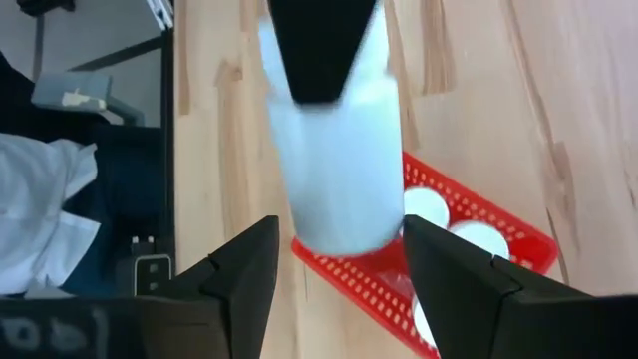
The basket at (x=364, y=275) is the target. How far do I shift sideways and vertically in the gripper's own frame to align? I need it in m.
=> The sideways and vertical offset from the gripper's axis to the basket at (x=364, y=275) is 0.026 m to the right and 0.103 m down.
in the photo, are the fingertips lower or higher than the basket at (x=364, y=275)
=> The fingertips are higher in the photo.
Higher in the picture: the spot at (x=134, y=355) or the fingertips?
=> The fingertips are higher in the picture.
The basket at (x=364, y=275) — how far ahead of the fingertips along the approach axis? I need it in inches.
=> That'd be 4.4 in.
